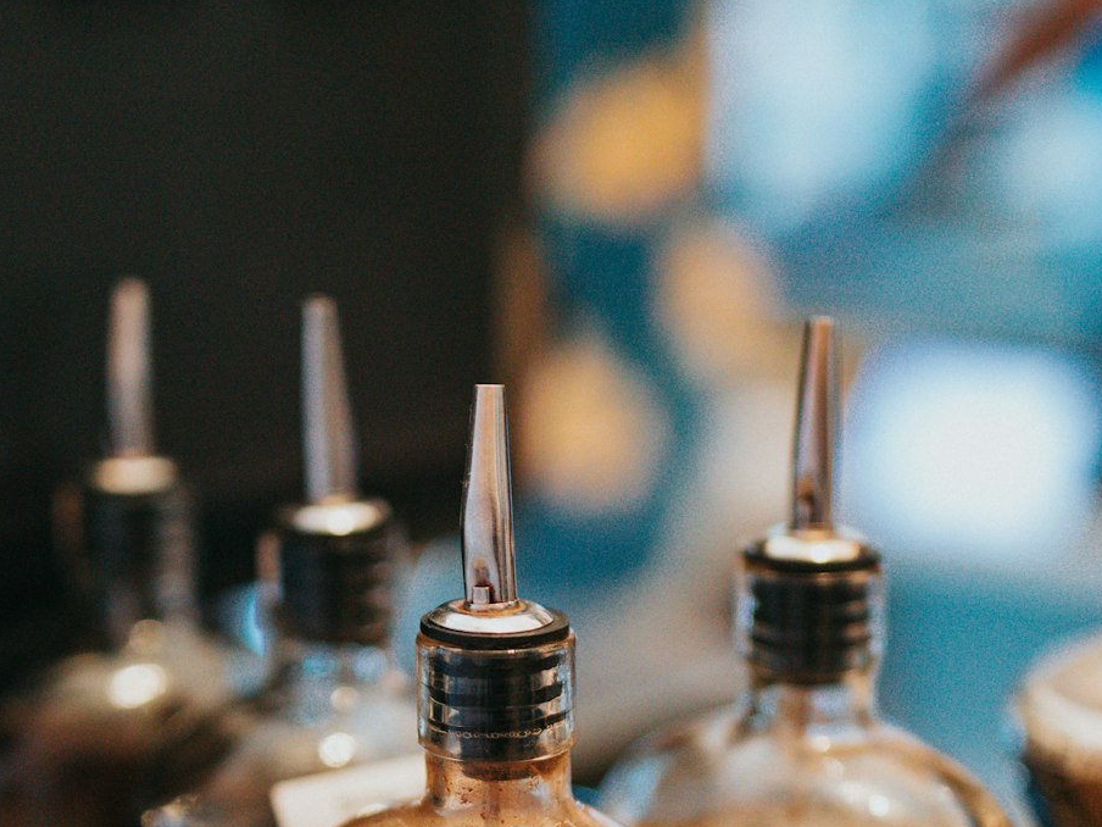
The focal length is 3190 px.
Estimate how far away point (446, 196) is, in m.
0.927
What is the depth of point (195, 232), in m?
0.867
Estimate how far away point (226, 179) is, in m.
0.869
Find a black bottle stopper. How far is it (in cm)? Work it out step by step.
Location: (812, 550)
Edges: (808, 680), (819, 316)
Apparent size = sqrt((819 - 808)**2 + (680 - 316)**2) = 364 px
Actual size ~ 8.1 cm
Distance = focal length * actual size / apparent size = 3190 * 8.1 / 364 = 71.0 cm
